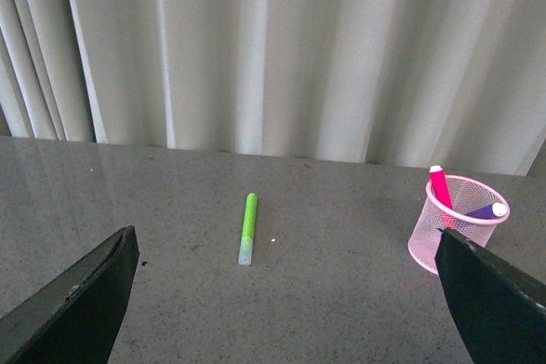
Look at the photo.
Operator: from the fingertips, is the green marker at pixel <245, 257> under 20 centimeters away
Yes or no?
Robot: no
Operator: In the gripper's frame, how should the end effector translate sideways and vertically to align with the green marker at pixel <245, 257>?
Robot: left: 1.4 centimeters; down: 26.0 centimeters
